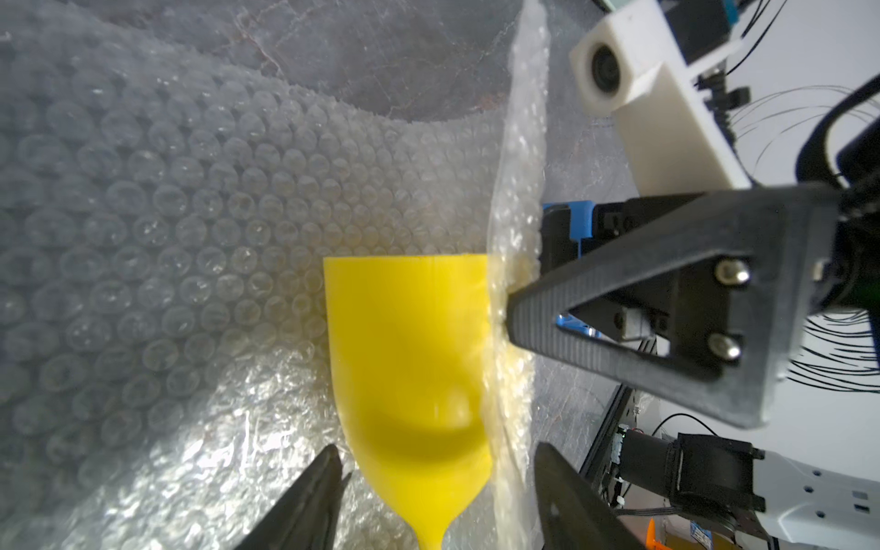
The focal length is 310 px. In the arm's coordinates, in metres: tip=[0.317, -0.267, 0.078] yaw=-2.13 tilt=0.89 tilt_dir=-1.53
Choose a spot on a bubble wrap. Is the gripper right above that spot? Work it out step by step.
Bubble wrap: at (188, 178)
Going straight down, the gripper lands at: (437, 451)
Gap right in the image ≈ -0.051 m
Gap up in the image ≈ 0.084 m
Image right, in the arm's axes = (cos(yaw), sin(yaw)) = (cos(-2.13), sin(-2.13)) = (-0.531, -0.848)
Image up, in the arm's axes = (-sin(yaw), cos(yaw)) = (0.848, -0.531)
Move = gap right × image right + gap up × image up = -0.051 × (-0.531, -0.848) + 0.084 × (0.848, -0.531) = (0.098, -0.001) m
Goal = tip + move = (0.317, -0.267) + (0.098, -0.001) = (0.415, -0.268) m
Distance to move = √(0.098² + (-0.001)²) = 0.098 m
Lined up (within 0.02 m)? 0.098 ≥ 0.02, so no
